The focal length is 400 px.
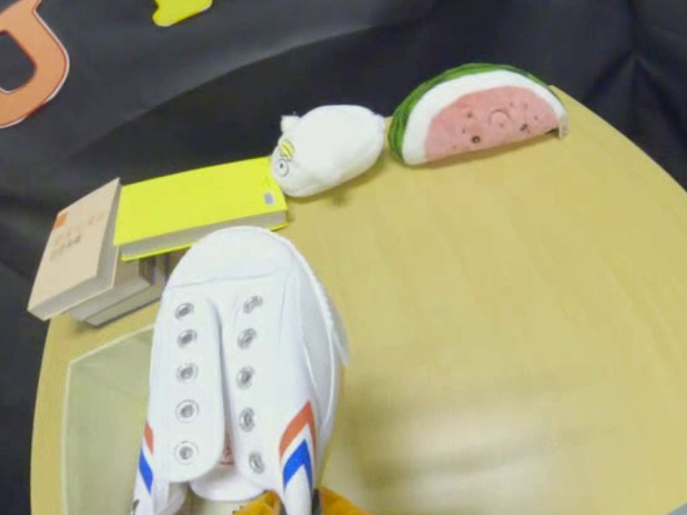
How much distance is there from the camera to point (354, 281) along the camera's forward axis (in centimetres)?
52.4

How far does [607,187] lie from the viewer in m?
0.513

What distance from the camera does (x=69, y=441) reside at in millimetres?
275

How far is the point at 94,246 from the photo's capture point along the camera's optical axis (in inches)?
20.91

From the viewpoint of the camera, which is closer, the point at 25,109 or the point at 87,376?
the point at 87,376

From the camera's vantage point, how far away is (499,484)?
11.73 inches

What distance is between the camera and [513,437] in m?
0.328

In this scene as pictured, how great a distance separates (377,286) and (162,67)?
61.9 cm

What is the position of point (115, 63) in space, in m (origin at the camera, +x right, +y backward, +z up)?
(-0.409, -0.598, 0.458)

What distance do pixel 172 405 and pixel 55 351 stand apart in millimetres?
689

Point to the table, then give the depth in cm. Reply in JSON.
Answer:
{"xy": [555, 341], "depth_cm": 38.6}

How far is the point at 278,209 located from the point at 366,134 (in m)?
0.191

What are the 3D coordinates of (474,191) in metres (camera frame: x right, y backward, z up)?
(0.196, -0.580, 0.120)

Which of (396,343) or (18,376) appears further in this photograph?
(18,376)

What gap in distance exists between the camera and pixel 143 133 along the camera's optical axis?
2.408 feet

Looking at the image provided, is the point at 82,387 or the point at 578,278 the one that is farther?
the point at 578,278

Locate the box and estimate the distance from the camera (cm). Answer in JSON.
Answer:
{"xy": [98, 442], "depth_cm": 30.9}

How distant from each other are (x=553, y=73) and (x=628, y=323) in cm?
73.2

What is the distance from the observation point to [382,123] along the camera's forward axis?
62.4cm
